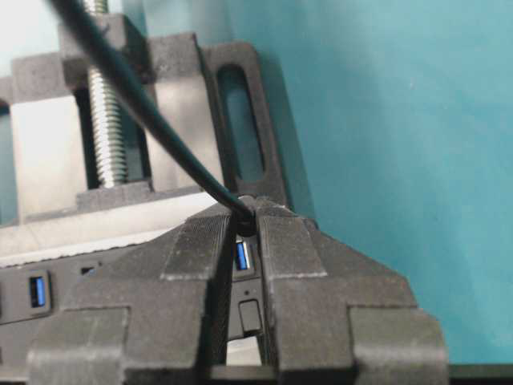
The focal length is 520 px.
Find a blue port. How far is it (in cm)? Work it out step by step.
Pixel: (241, 262)
Endpoints: (242, 242), (242, 269)
Size in the image = 269 - 242 = 27 px
Real size: about 1.2 cm
Depth = focal length * real size / size in the image = 520 * 1.2 / 27 = 23.1 cm
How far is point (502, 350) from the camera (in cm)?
27.4
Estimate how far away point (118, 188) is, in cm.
23.7
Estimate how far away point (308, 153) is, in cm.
29.7
